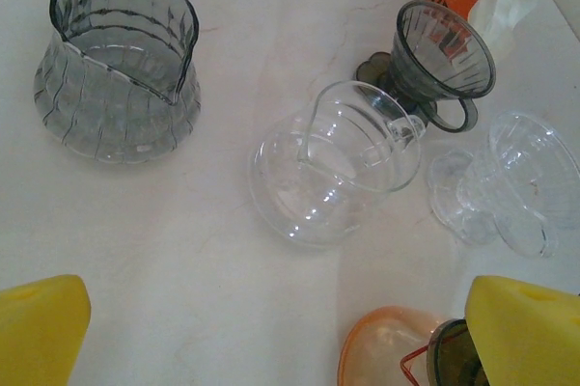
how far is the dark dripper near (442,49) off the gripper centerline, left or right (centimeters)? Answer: Right 16.5 centimetres
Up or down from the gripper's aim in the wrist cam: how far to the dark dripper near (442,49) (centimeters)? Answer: Up 0.3 centimetres
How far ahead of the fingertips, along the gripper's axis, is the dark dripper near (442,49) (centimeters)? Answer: Around 31.2 centimetres
